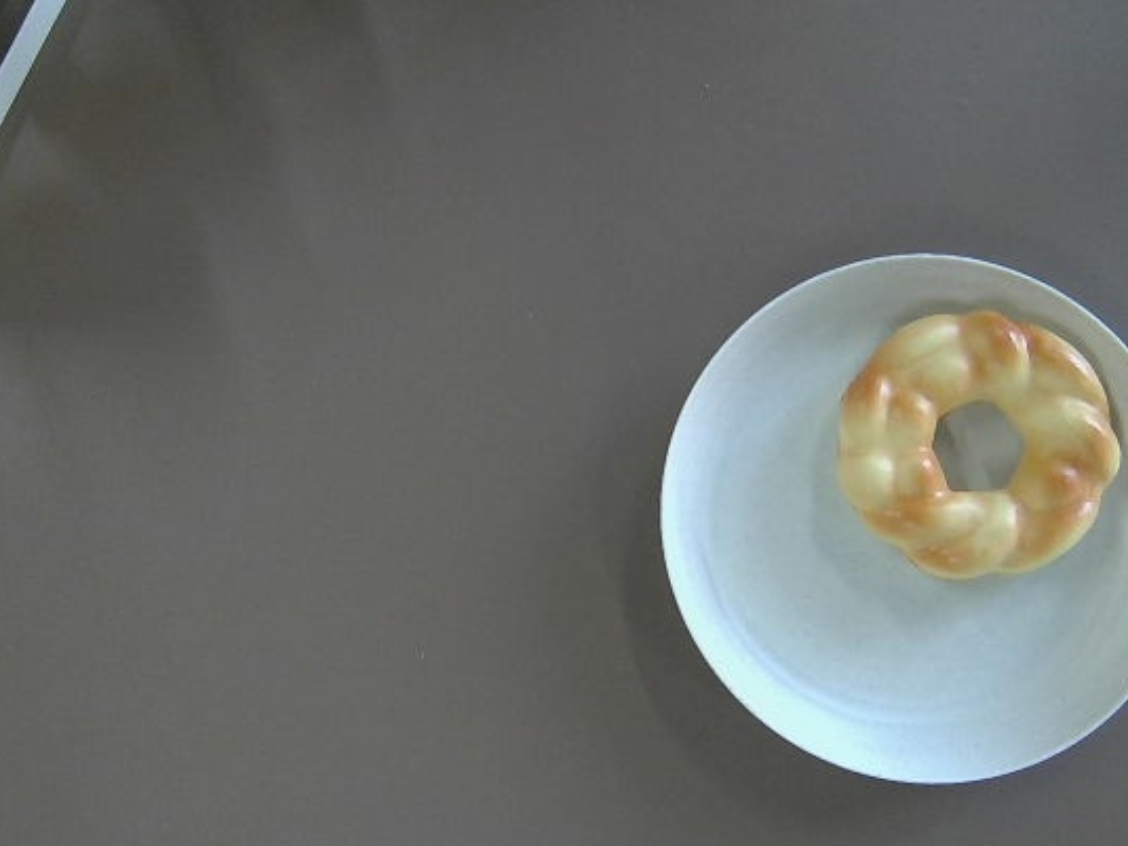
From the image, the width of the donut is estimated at 4.0 inches.
